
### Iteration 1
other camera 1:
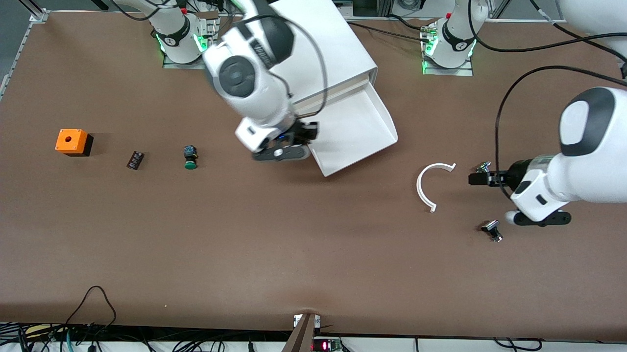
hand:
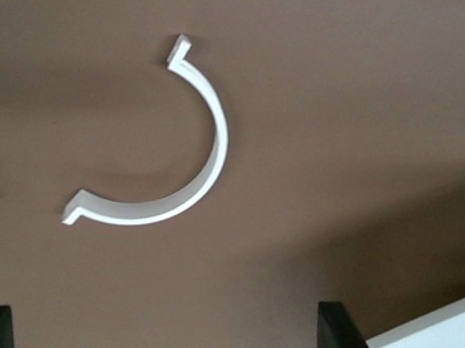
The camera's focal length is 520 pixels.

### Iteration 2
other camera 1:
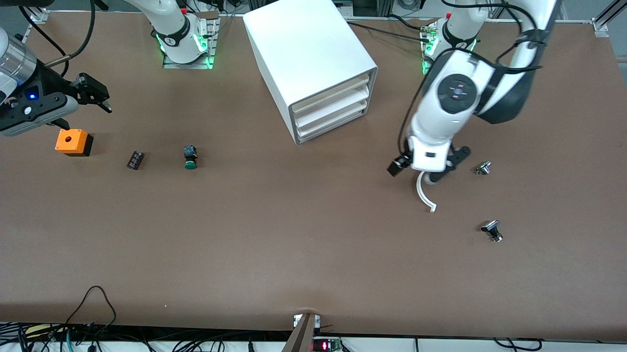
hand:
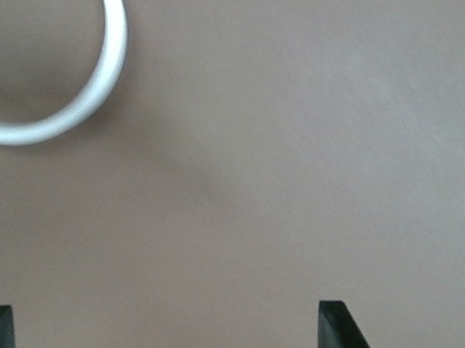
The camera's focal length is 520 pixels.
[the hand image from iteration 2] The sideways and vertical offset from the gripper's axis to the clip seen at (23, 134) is 114mm left and 35mm up.
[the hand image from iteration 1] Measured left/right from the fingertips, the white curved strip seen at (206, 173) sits 15mm right.
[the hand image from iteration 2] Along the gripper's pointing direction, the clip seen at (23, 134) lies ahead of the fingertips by 199mm.
